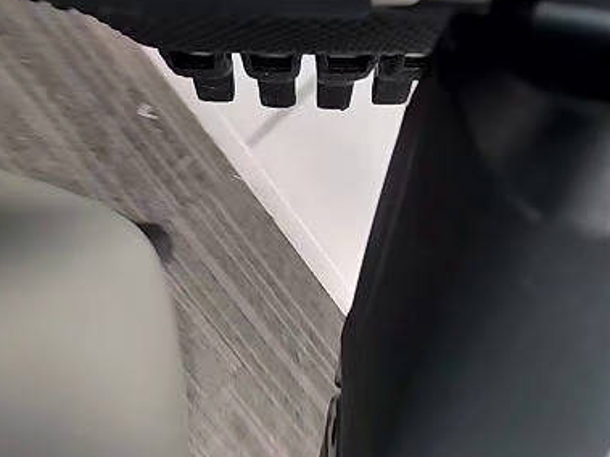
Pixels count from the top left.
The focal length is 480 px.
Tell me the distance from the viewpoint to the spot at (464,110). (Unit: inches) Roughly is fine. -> ~2 inches
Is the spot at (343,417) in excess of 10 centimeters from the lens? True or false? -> false
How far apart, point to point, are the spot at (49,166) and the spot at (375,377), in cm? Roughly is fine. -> ~59 centimeters
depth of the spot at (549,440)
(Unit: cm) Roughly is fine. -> ~5 centimeters
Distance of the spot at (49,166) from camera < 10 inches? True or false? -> false
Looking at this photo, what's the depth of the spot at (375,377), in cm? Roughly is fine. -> ~6 centimeters
